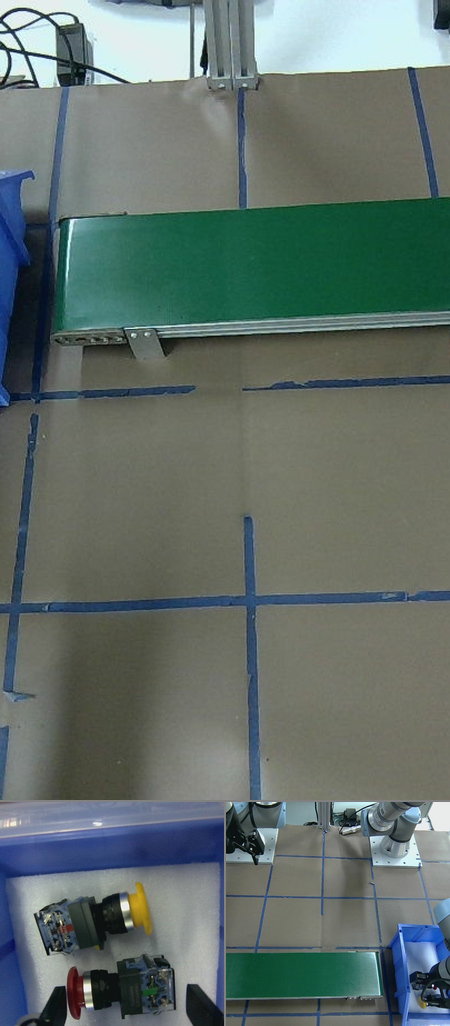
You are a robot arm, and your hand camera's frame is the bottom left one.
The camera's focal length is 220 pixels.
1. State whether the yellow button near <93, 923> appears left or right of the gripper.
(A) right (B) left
B
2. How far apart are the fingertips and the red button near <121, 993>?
0.4 centimetres
